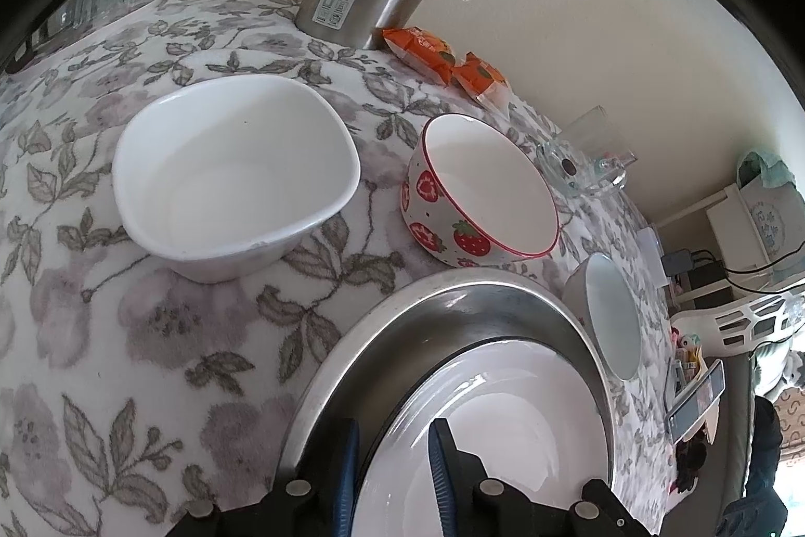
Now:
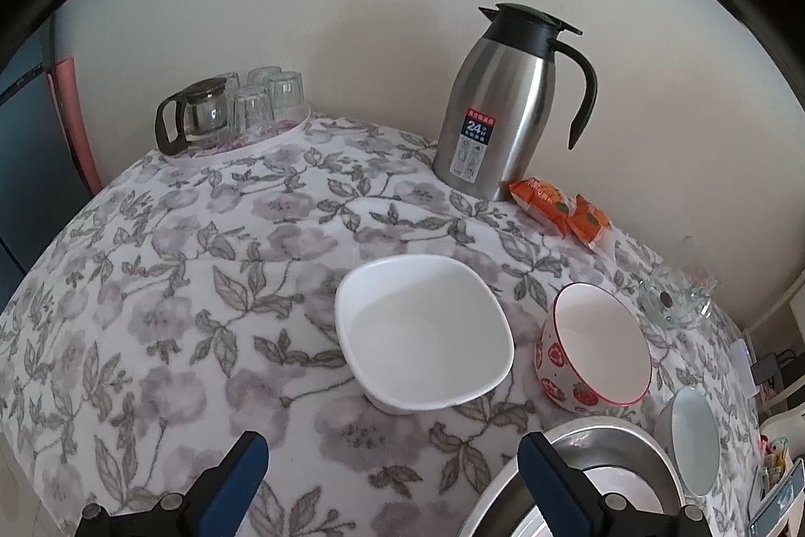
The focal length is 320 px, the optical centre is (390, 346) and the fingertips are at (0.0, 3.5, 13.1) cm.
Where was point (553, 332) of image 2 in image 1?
[422, 159]
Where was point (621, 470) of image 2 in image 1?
[528, 343]
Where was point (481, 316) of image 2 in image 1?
[320, 137]
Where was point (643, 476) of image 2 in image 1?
[558, 349]
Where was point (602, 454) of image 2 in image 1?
[500, 322]
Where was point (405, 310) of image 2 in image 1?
[225, 151]
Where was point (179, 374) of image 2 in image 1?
out of view
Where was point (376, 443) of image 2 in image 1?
[190, 326]
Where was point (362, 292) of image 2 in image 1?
[160, 132]
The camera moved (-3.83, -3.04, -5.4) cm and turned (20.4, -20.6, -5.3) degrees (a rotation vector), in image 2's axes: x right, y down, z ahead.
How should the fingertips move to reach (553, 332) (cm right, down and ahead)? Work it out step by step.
Same point in image 1: (422, 159)
Lens distortion: too large to triangulate
Depth ≈ 21.4 cm
Right of the camera ≈ 12.0 cm
Down from the camera ≈ -1.1 cm
From the fingertips = (right, down, depth) - fingertips = (12.0, -1.1, 21.4) - (0.0, 3.5, 13.1) = (12.0, -4.6, 8.3) cm
Is that point where the fingertips would close? no
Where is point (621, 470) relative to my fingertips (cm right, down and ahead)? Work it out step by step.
Same point in image 1: (528, 343)
Lens distortion: too large to triangulate
Depth ≈ 16.2 cm
Right of the camera ≈ 15.6 cm
Down from the camera ≈ 8.3 cm
From the fingertips = (right, down, depth) - fingertips = (15.6, 8.3, 16.2) - (0.0, 3.5, 13.1) = (15.6, 4.8, 3.1) cm
Is that point where the fingertips would close? no
